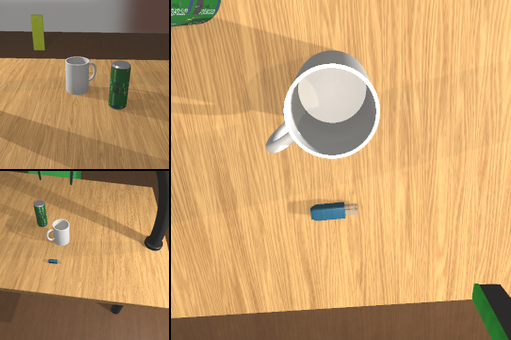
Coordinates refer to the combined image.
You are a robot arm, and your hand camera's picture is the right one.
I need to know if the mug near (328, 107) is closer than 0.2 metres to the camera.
no
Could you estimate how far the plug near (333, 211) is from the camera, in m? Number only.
0.436
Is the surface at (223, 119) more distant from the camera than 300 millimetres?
yes
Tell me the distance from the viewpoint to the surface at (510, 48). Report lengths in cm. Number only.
38.7
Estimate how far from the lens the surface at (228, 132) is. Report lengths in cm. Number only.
41.4
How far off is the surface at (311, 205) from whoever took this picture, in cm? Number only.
44.9
